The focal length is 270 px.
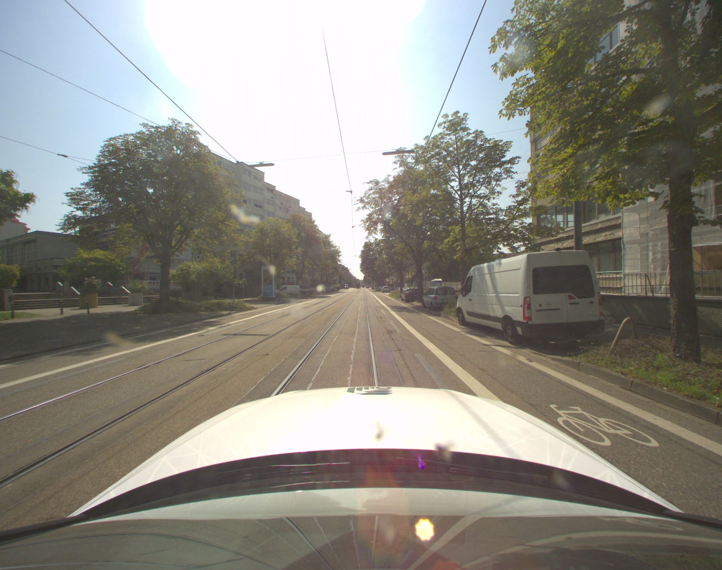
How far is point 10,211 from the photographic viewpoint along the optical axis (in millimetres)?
16693

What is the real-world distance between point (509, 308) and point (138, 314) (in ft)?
58.5

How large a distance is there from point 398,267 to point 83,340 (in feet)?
107

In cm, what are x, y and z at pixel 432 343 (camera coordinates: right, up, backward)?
(198, -158, -745)

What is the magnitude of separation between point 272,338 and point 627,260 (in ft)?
70.4

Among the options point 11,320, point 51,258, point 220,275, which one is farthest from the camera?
point 51,258

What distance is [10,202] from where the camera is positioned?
16.9 meters

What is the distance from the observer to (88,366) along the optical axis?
5.59 meters

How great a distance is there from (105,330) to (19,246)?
47598 mm

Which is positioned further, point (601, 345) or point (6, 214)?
point (6, 214)

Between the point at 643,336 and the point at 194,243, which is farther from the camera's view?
the point at 194,243

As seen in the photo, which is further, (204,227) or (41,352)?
(204,227)

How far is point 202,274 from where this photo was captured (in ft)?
90.9

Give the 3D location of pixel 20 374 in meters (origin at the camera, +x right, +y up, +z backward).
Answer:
(-6.24, -1.63, -5.13)

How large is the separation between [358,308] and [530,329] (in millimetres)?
12982

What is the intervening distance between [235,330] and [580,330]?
407 inches

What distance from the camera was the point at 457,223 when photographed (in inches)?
523

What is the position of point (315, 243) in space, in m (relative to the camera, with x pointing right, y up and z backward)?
(-7.53, 6.88, -45.42)

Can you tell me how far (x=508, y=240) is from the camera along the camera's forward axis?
1200 cm

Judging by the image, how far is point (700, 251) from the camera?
1429 cm

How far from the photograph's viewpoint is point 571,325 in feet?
22.0

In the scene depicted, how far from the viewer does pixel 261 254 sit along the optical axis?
1275 inches

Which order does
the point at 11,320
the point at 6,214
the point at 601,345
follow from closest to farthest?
1. the point at 601,345
2. the point at 11,320
3. the point at 6,214
